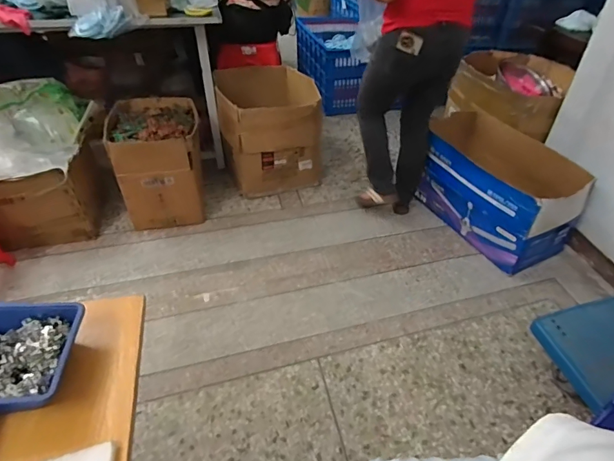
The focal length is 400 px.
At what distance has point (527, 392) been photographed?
118.3 cm

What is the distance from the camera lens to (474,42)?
2289 millimetres

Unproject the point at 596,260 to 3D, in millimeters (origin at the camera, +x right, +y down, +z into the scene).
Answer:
(1163, 120, 1529)

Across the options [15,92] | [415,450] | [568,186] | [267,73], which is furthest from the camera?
[267,73]

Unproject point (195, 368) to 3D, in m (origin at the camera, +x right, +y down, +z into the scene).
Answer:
(-0.341, 0.427, 1.284)

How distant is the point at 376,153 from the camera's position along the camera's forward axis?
1.655 meters

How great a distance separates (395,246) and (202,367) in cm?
86.3

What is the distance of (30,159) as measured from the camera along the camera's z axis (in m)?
1.602

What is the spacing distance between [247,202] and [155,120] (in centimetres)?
50.6

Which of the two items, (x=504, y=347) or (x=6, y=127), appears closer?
(x=504, y=347)

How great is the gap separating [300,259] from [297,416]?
0.643m

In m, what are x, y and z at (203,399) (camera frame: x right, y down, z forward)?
(-0.296, 0.488, 1.203)

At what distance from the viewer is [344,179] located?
6.874 feet

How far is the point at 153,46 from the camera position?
2.531 meters

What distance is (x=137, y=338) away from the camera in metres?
0.521

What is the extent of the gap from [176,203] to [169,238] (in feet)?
0.518

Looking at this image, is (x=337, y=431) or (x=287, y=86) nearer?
(x=337, y=431)

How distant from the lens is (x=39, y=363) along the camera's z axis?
447mm

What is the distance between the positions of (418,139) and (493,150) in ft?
1.259

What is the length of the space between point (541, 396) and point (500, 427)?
17.6 centimetres

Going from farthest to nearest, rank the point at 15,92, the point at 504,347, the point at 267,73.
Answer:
the point at 267,73
the point at 15,92
the point at 504,347

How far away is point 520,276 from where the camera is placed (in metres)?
1.545

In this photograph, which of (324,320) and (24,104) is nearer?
(324,320)
